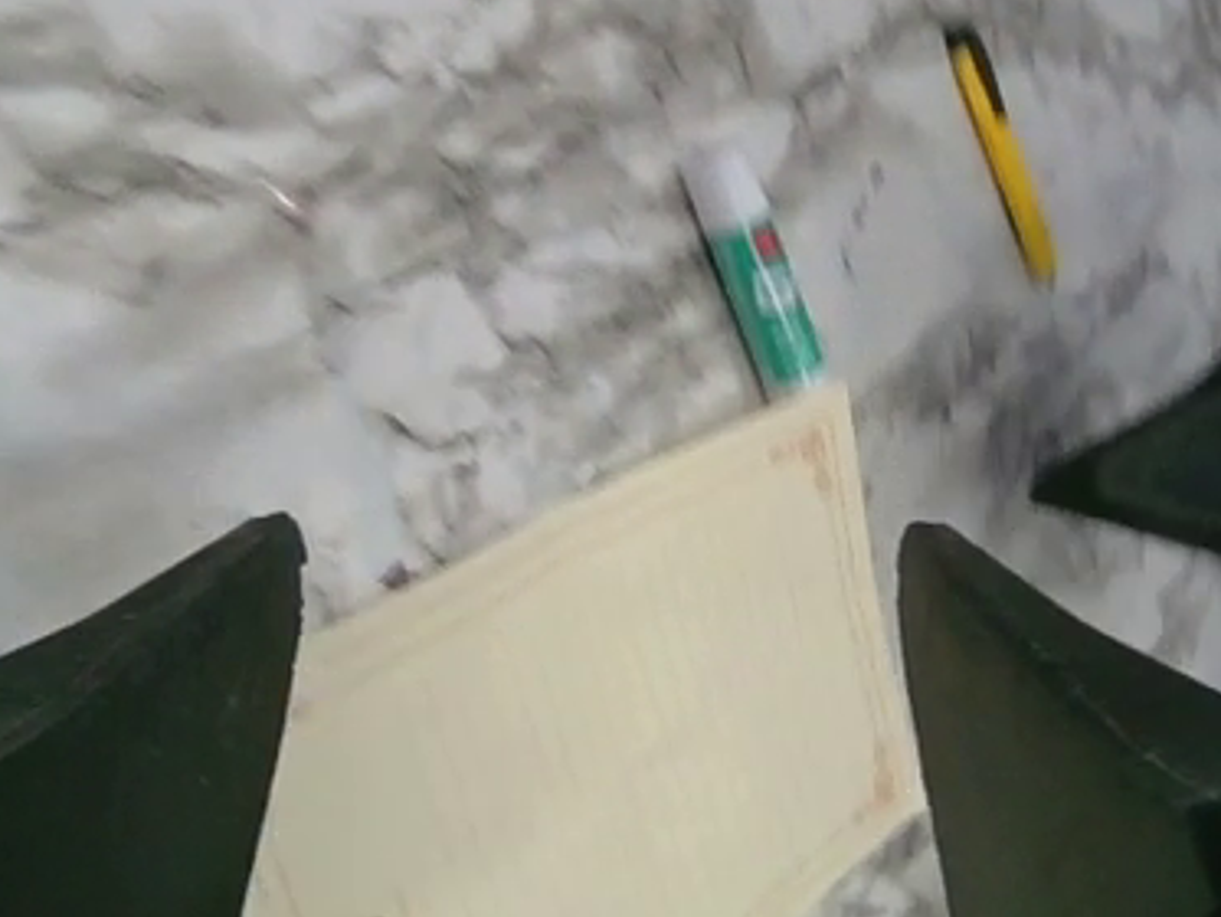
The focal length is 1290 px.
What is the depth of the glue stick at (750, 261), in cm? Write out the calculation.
True span ~ 7.3 cm
Edge pixels: (708, 148), (798, 387)
Apparent span = sqrt((798 - 708)**2 + (387 - 148)**2) = 255 px
Depth = focal length * true span / apparent span = 1290 * 7.3 / 255 = 36.9 cm
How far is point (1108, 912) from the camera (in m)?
0.081
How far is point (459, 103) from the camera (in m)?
0.313
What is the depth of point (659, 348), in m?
0.354
